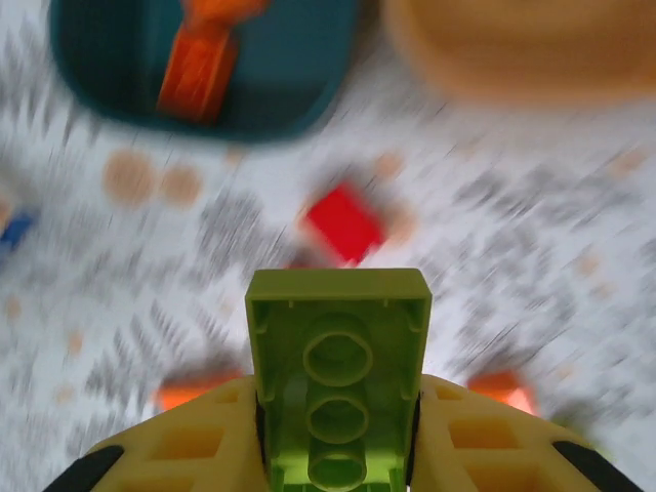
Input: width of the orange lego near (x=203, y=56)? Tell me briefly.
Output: I'd put it at 3.7 cm.
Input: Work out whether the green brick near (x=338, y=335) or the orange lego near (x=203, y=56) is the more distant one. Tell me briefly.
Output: The orange lego is further away.
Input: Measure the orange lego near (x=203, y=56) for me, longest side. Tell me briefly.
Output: close to 5.4 cm
